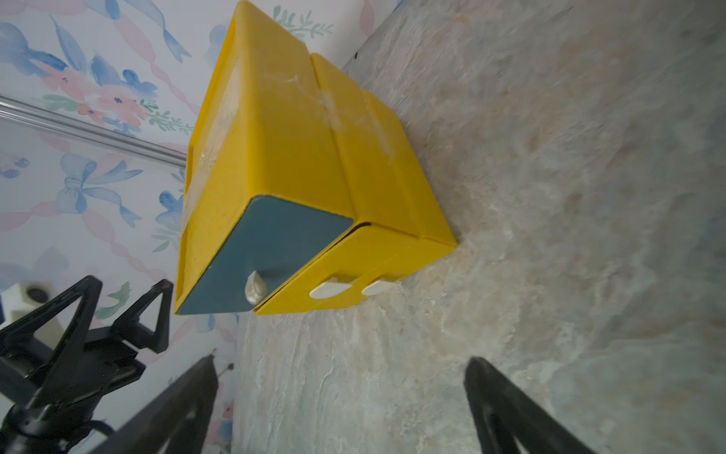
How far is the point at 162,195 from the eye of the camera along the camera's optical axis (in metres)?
0.718

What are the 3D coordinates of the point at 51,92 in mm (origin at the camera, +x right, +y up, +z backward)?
(-634, 269, -539)

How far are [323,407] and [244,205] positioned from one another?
0.377m

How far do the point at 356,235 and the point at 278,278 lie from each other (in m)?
0.079

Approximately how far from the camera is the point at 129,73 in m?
0.520

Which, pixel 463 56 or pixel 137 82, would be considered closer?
pixel 463 56

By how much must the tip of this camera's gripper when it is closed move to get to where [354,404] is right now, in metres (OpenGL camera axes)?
(0.007, -0.176, -0.254)

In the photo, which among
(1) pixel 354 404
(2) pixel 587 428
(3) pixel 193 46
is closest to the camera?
(2) pixel 587 428

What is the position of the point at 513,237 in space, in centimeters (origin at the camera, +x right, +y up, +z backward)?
(15.4, -0.9, -23.7)

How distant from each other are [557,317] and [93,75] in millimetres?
834

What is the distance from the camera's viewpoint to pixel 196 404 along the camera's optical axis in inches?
3.18

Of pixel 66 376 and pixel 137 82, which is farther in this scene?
pixel 137 82

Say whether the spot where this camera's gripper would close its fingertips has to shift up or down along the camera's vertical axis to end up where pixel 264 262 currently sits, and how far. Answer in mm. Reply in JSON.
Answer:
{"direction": "up", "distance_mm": 26}

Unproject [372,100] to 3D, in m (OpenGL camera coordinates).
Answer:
(0.028, 0.145, -0.312)

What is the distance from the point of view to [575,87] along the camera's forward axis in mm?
219

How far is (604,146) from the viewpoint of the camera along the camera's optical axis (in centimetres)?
19.9

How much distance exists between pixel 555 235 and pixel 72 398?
43.2 centimetres

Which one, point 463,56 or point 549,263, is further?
point 463,56

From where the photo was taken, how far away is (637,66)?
7.56 inches

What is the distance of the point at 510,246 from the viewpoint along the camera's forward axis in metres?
0.238

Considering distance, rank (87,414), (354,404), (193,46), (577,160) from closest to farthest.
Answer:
(577,160) → (87,414) → (354,404) → (193,46)

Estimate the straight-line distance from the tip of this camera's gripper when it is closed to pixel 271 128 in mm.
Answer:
136

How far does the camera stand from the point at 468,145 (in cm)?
28.5

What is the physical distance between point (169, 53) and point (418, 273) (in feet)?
1.952

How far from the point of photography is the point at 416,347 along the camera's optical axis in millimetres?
296

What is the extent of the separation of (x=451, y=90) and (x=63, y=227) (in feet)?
2.704

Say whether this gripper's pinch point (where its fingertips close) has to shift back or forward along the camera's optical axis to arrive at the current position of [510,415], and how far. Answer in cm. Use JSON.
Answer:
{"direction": "back", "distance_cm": 2.4}
